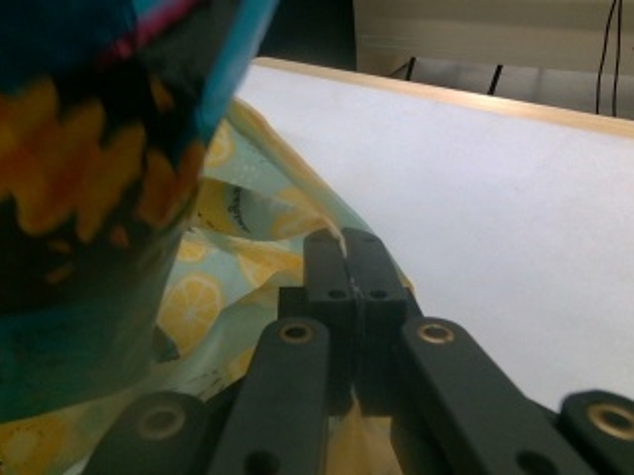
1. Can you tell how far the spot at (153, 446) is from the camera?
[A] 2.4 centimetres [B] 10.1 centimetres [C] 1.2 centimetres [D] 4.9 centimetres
D
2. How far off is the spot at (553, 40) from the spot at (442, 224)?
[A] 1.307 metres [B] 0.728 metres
A
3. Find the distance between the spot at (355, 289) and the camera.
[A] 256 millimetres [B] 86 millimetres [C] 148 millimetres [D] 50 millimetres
B
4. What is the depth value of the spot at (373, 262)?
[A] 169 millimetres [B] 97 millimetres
B
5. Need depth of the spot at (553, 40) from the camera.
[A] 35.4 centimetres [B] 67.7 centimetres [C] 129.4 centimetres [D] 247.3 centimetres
C
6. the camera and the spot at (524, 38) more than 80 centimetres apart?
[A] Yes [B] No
A
